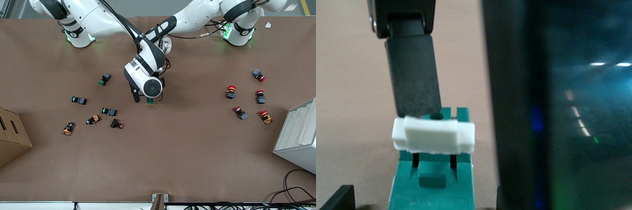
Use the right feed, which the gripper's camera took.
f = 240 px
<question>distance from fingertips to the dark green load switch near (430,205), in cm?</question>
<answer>Estimated at 5 cm.</answer>
